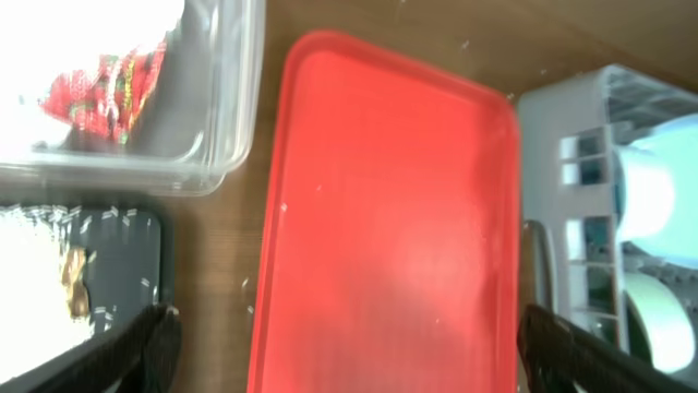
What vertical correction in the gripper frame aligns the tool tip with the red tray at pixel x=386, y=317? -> 0.182 m down.
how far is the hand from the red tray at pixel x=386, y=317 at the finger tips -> 0.262 m.
